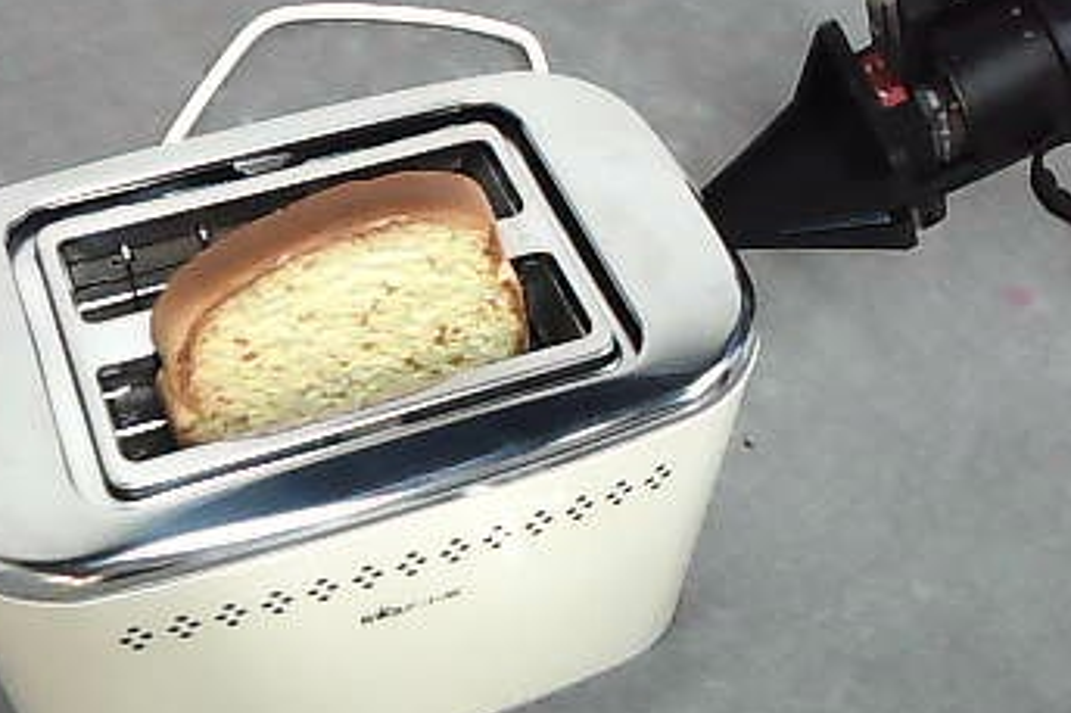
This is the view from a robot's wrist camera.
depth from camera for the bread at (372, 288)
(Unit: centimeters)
37.9 cm
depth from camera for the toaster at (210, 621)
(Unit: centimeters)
38.8 cm
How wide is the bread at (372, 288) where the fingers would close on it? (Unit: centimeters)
5.8 cm
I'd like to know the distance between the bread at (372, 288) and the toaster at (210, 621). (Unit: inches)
4.0 in
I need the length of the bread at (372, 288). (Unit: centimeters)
9.6 cm
